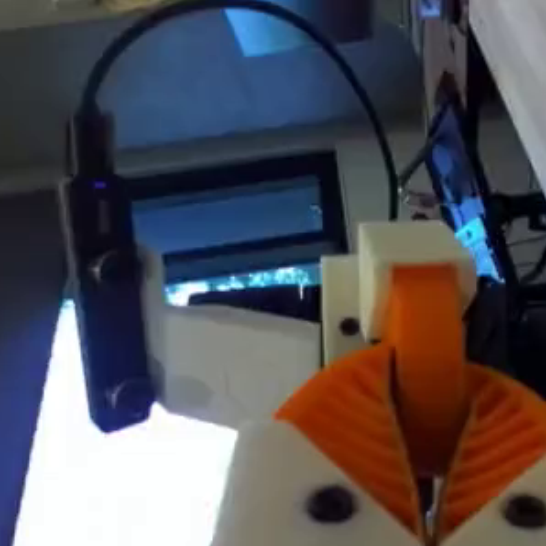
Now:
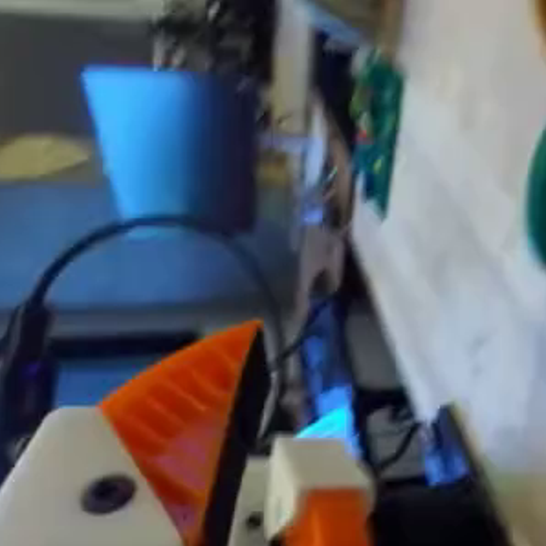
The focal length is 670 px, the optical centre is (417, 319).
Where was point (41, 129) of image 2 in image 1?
out of view
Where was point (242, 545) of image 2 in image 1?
hidden
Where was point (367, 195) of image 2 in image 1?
out of view
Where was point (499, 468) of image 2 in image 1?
out of view
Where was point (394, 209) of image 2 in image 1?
out of view
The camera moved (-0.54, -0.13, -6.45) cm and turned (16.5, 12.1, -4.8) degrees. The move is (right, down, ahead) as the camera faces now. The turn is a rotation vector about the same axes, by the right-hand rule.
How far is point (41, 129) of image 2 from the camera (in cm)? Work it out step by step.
Same point in image 1: out of view, so can't triangulate
Depth by eye: about 323.3 cm
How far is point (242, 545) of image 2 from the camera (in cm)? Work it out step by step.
Same point in image 1: hidden, so can't triangulate
Depth by eye: about 30.1 cm
